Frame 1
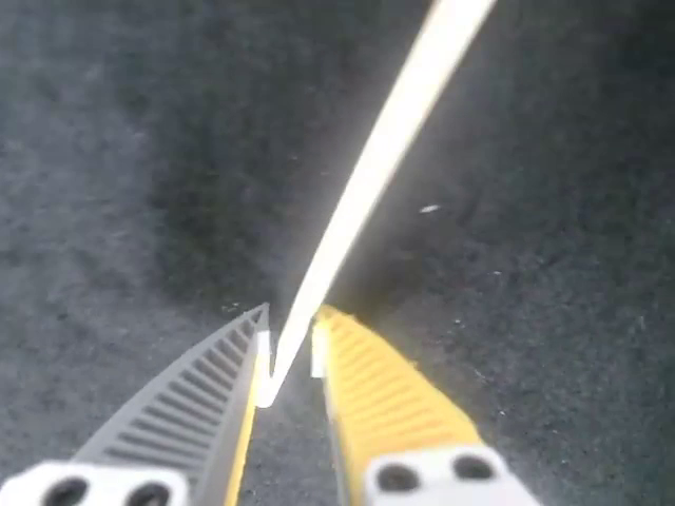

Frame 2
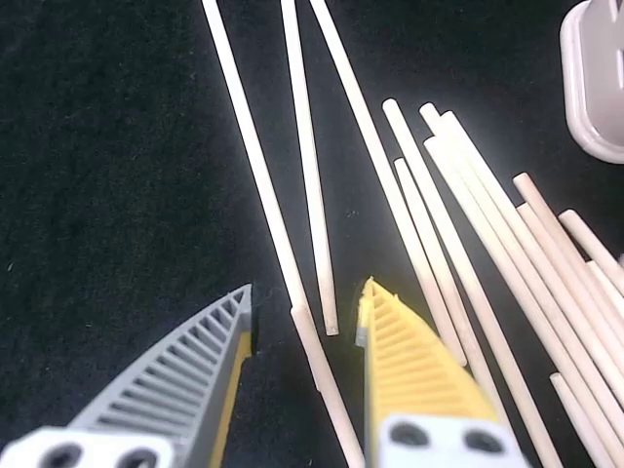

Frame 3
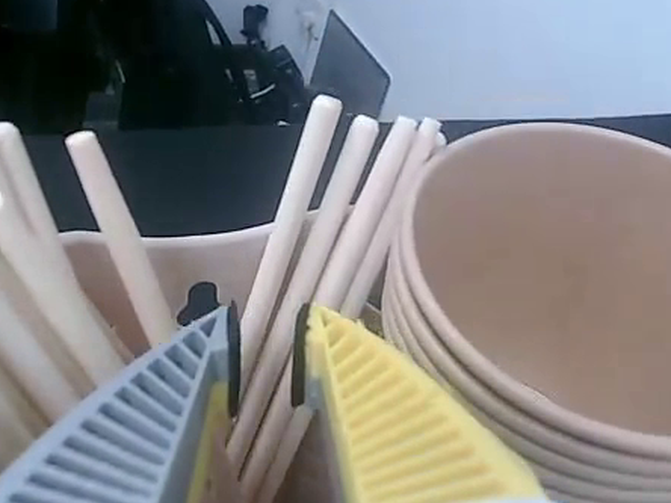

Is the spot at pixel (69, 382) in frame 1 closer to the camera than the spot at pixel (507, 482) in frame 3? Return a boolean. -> False
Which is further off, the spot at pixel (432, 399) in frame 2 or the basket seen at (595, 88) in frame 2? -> The basket seen at (595, 88) in frame 2.
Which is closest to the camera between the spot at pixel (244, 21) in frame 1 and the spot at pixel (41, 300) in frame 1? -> The spot at pixel (244, 21) in frame 1.
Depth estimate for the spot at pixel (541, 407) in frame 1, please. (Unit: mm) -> 138 mm.
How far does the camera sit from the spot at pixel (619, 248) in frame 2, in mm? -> 165 mm.
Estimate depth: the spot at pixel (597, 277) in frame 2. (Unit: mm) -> 164 mm.
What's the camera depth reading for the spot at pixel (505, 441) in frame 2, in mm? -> 76 mm.
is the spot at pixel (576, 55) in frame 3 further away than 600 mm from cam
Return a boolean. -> True
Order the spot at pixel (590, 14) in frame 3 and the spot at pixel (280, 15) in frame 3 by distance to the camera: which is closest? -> The spot at pixel (590, 14) in frame 3.
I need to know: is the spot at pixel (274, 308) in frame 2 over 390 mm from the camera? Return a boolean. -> False
